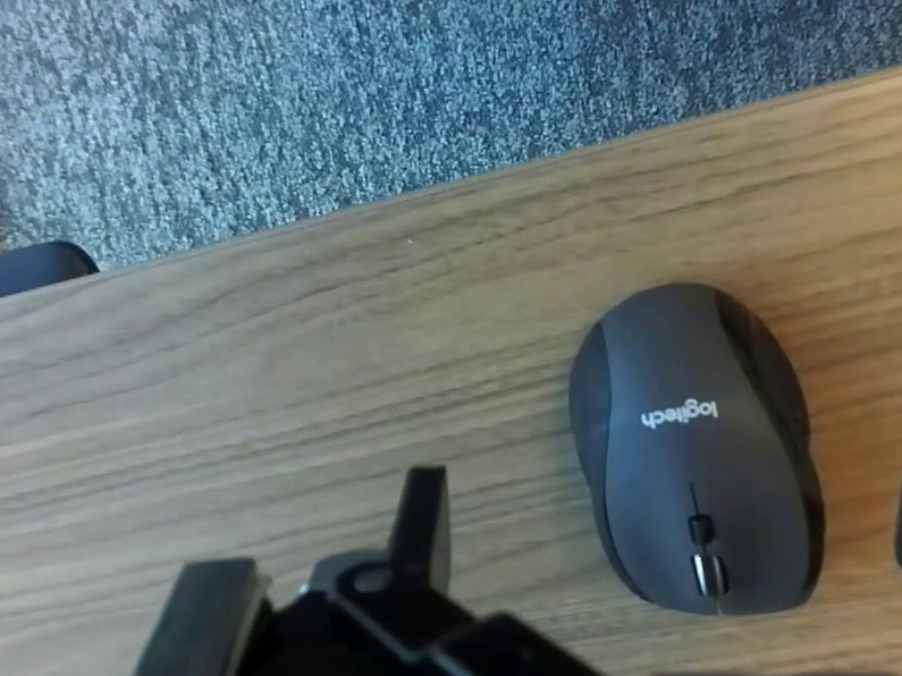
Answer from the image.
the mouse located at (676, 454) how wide Roughly 6.2 cm.
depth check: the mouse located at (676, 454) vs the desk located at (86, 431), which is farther The desk sits farther back.
